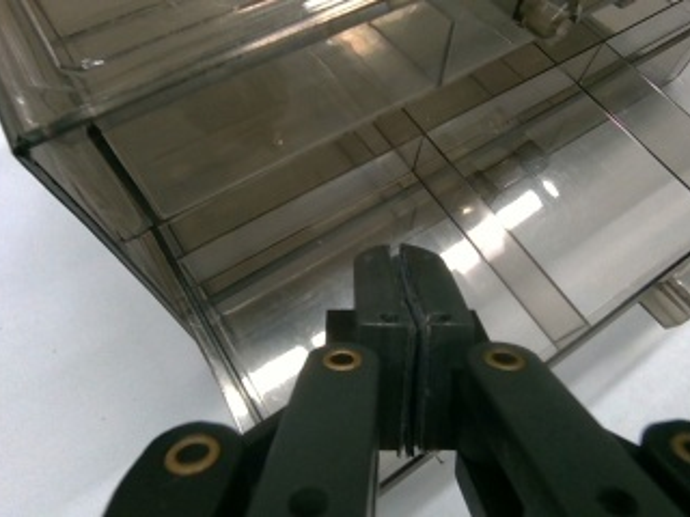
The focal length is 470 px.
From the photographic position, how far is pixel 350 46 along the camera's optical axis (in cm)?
8.5

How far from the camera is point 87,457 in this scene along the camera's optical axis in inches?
5.57

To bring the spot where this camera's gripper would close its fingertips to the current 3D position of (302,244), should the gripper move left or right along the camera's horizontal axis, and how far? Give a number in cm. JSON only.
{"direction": "left", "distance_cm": 2.6}

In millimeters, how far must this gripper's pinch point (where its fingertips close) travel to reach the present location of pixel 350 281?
56

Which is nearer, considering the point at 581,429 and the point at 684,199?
the point at 581,429

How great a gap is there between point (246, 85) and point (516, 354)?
0.203 feet

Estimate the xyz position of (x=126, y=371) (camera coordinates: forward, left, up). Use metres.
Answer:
(0.153, 0.072, -0.037)

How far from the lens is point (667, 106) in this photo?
20.9 centimetres

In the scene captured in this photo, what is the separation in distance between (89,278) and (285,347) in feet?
0.251

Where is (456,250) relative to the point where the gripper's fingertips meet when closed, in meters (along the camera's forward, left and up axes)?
(0.062, -0.031, 0.010)

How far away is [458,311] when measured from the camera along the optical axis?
0.268 ft

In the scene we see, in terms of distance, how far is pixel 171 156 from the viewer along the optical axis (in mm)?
81

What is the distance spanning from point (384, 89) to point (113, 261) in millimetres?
124

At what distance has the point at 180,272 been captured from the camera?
98 millimetres

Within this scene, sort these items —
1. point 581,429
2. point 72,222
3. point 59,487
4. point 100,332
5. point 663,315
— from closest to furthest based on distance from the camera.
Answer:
point 581,429 → point 663,315 → point 59,487 → point 100,332 → point 72,222

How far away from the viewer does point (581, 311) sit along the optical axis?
0.539ft

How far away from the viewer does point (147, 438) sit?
0.144 m

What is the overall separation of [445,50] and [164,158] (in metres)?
0.064

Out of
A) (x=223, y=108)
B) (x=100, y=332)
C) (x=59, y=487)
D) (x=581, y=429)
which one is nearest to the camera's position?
(x=581, y=429)

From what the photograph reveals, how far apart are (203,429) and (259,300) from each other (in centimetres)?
10.4

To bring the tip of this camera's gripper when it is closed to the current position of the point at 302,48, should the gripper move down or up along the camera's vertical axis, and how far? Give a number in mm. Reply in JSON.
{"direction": "up", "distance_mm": 43}

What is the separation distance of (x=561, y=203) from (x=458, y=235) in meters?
0.046

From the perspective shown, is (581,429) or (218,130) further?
(218,130)

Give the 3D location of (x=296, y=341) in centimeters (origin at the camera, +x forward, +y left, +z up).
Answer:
(15.8, 1.6, -2.8)

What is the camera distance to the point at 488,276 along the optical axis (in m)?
0.171

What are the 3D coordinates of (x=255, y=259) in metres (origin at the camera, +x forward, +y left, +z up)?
(0.169, 0.032, 0.000)
